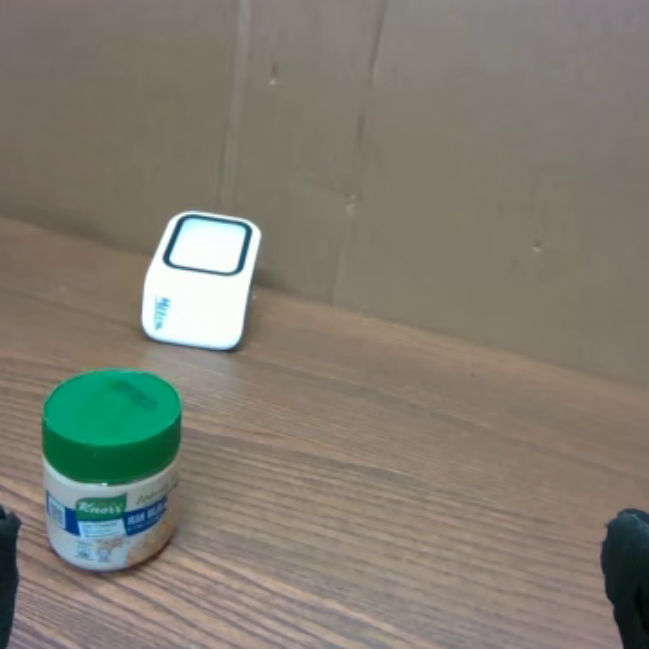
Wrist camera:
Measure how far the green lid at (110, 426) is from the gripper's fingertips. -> 19.9 centimeters
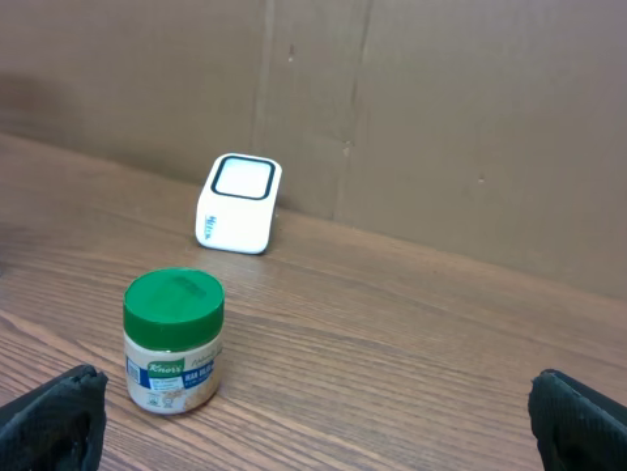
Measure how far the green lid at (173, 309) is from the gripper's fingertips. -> 19.9 centimeters
